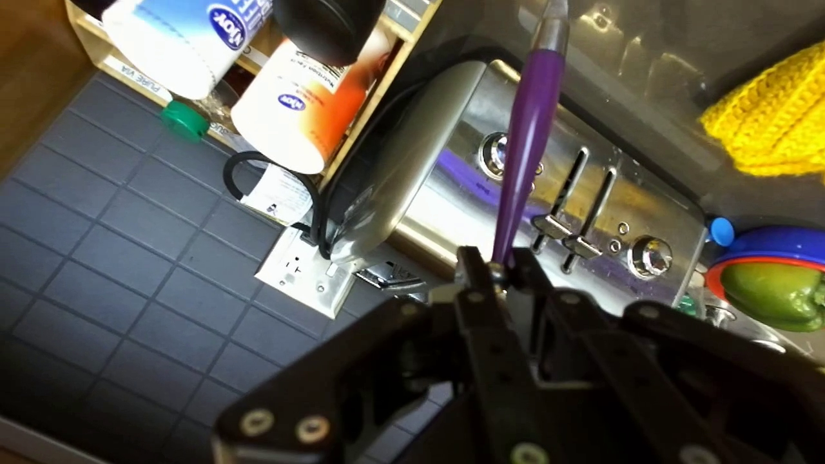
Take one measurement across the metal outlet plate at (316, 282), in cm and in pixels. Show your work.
Real span ~ 11.2 cm
Opposite edges: (272, 250), (346, 295)
Span in the image = sqrt((346 - 272)**2 + (295 - 250)**2) = 87 px
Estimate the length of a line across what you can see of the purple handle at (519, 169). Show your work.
Real span ~ 6.6 cm
Opposite edges: (497, 261), (548, 49)
Span in the image = sqrt((548 - 497)**2 + (261 - 49)**2) = 218 px
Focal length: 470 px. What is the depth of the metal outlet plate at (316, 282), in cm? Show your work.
Distance = focal length * real span / span in the image = 470 * 11.2 / 87 = 60.5 cm
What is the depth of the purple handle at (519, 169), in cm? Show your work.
Distance = focal length * real span / span in the image = 470 * 6.6 / 218 = 14.2 cm
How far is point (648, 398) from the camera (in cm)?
8.5
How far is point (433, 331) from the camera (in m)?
0.120
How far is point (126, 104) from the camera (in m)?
0.568
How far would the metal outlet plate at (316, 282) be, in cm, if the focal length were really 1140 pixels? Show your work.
Distance = focal length * real span / span in the image = 1140 * 11.2 / 87 = 146.8 cm
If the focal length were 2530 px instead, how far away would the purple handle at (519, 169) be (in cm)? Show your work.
Distance = focal length * real span / span in the image = 2530 * 6.6 / 218 = 76.6 cm
